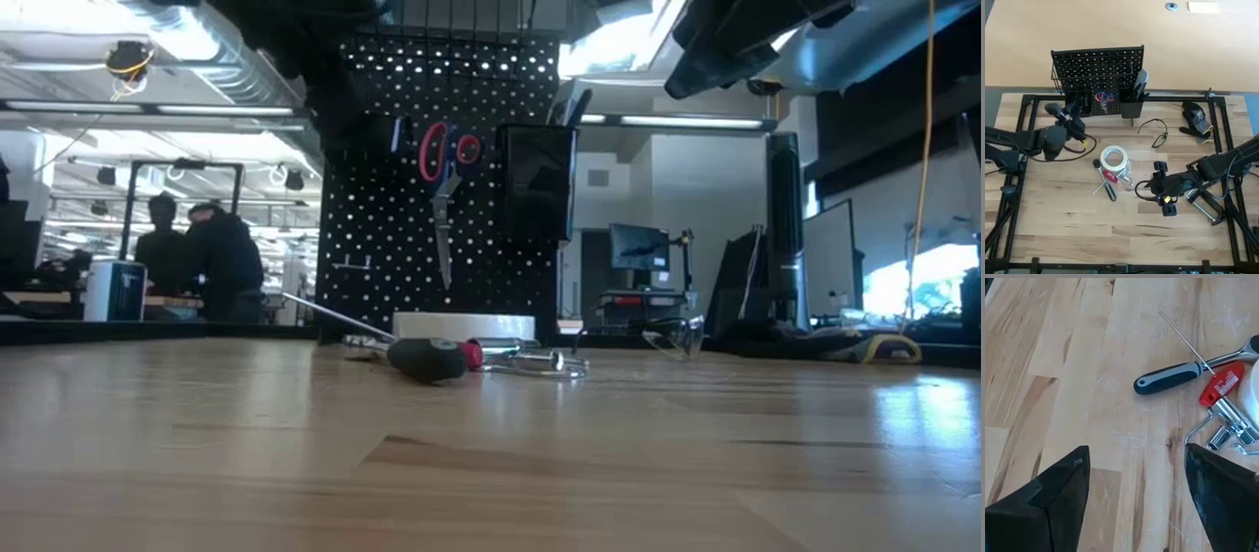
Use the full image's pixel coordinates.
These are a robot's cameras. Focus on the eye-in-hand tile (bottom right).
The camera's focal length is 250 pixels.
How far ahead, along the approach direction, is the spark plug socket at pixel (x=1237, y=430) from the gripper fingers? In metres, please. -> 0.14 metres
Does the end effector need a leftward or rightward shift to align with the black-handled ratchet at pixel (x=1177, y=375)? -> right
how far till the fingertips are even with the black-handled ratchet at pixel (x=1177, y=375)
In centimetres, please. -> 18 centimetres
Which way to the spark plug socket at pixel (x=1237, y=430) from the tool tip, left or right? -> right
